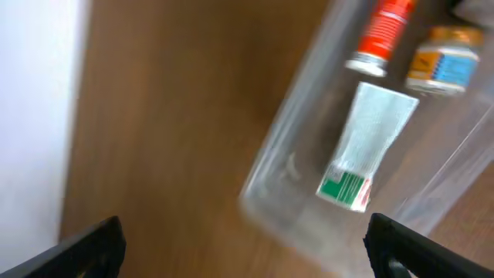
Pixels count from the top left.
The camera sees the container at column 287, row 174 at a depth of 12.2 inches.
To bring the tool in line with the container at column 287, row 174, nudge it right.
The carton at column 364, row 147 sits 9.5 inches from the camera.
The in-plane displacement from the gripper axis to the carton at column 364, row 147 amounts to 4.4 inches to the right and 1.6 inches down.
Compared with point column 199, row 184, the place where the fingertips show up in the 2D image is lower.
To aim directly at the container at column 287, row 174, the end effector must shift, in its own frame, down.
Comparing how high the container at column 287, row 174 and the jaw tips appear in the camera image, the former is higher.
